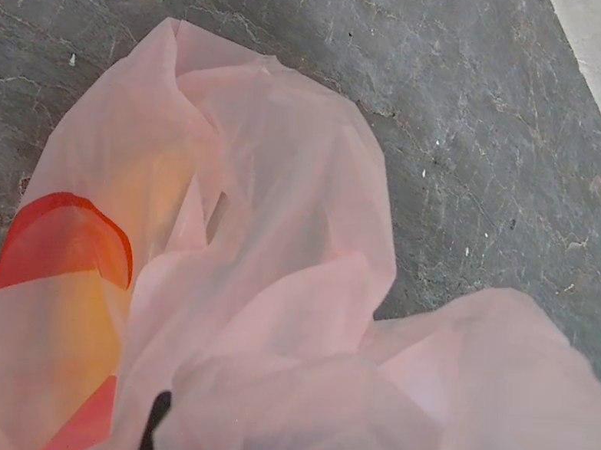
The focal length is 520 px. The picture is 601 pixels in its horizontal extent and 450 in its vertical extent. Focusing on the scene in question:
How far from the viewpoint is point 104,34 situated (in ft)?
0.656

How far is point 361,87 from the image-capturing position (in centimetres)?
31.6

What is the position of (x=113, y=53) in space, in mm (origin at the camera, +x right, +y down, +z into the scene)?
(-80, -69, 204)

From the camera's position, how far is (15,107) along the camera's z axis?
179 mm

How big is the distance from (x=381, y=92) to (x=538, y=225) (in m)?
0.216

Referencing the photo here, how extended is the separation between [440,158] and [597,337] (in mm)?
290

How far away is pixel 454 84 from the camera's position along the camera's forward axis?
0.382 metres

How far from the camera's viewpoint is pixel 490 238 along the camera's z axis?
1.402 ft

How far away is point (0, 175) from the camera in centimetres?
17.9

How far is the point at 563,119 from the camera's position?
49.8 centimetres

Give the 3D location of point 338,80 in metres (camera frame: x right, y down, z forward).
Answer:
(0.021, -0.078, 0.301)

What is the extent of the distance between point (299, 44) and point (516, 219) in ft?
0.829

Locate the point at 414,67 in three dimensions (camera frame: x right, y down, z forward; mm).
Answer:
(71, -97, 348)

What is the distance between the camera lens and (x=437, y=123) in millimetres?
371

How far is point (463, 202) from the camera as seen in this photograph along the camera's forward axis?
0.400 m
